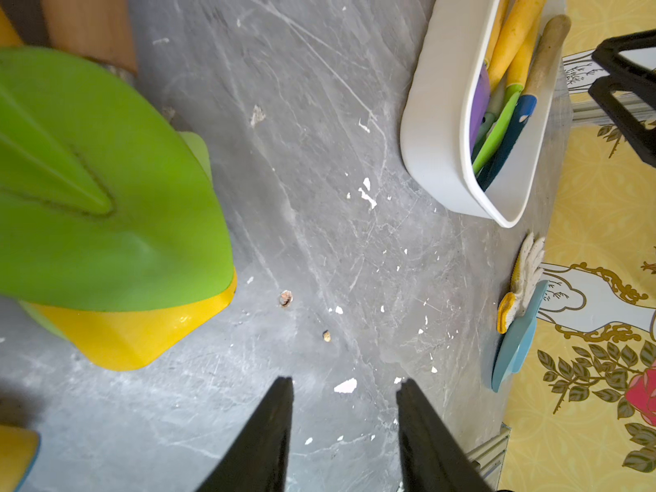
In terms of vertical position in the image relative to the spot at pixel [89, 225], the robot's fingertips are further down.
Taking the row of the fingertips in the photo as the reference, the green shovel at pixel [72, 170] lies above it.
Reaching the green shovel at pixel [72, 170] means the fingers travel 80 millimeters to the left, 68 millimeters up and 20 millimeters forward.
